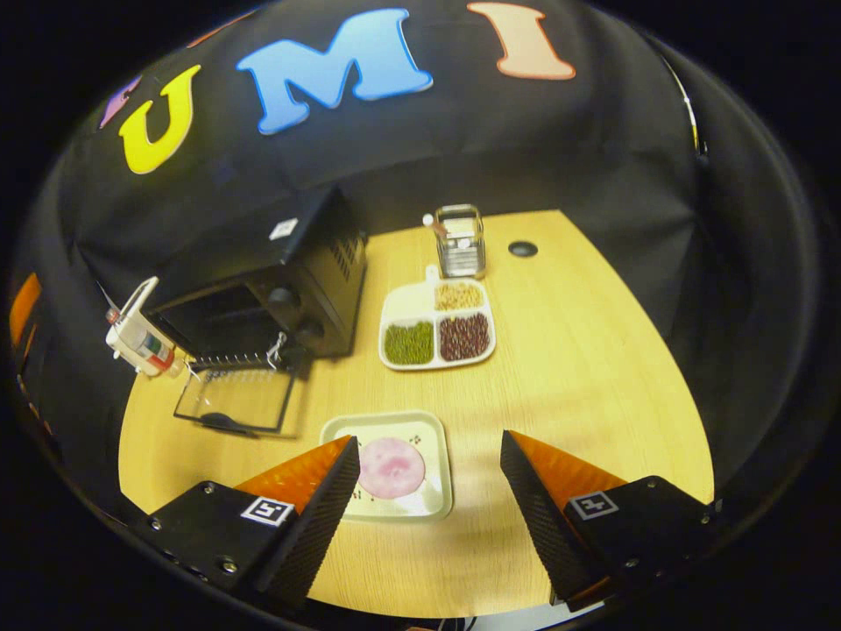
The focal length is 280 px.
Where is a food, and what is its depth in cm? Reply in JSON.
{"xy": [408, 340], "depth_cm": 38.5}
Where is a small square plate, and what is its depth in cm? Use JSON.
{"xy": [412, 426], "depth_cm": 31.1}
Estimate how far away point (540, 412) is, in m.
0.29
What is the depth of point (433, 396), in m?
0.33
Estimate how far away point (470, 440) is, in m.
0.28
